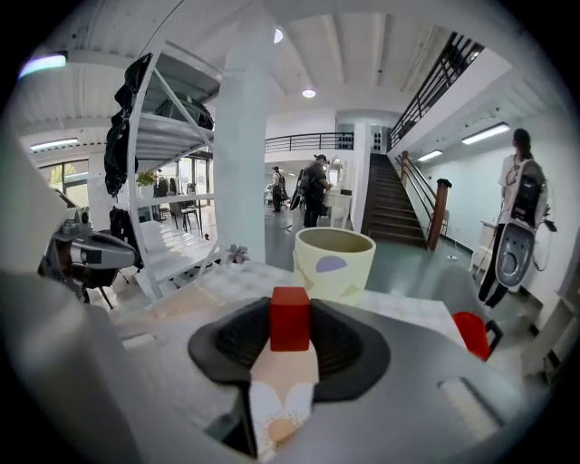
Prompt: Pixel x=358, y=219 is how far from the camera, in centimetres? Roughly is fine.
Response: About 242 cm

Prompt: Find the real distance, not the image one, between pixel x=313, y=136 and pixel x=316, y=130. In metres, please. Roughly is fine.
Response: About 0.28 m

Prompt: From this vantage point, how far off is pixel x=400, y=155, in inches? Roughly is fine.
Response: About 134 in

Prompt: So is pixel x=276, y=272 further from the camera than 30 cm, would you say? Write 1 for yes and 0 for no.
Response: 1

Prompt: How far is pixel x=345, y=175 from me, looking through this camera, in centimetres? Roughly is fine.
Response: About 267 cm

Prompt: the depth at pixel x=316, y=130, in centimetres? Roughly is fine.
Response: About 496 cm

